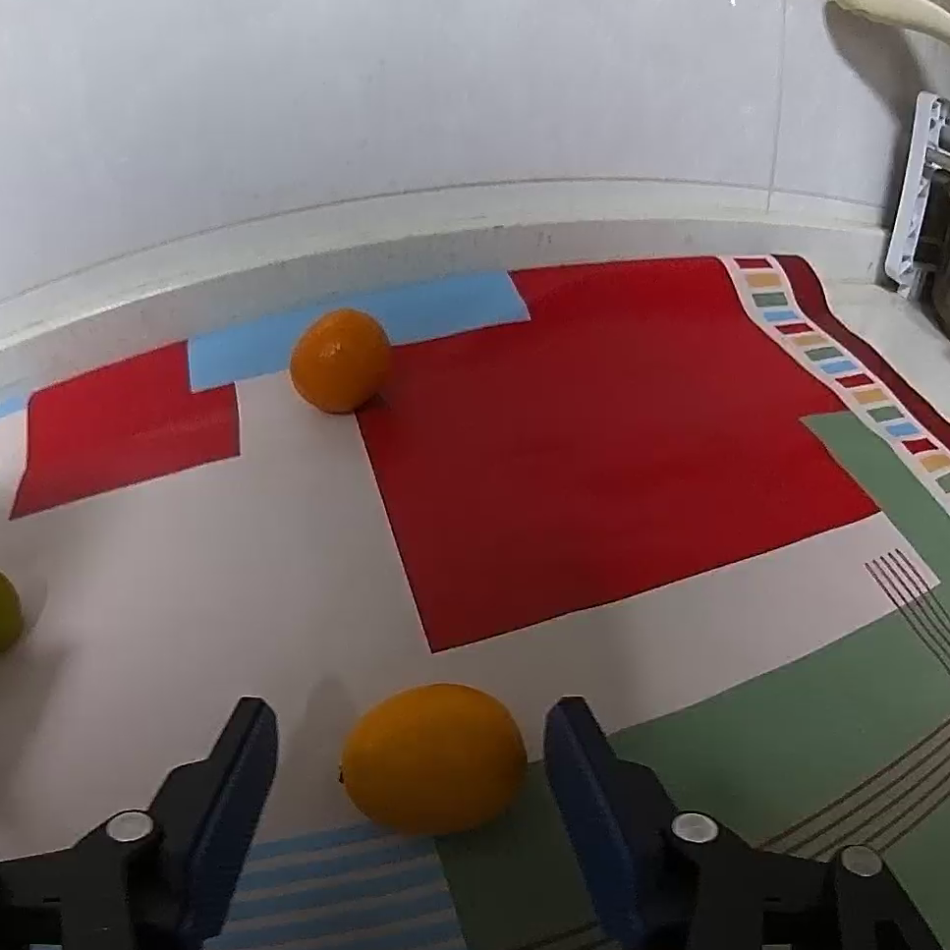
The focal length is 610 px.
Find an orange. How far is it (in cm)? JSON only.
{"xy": [339, 364], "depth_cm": 21.6}
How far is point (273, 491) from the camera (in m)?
0.21
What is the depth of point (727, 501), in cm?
18.7
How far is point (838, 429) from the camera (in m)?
0.21
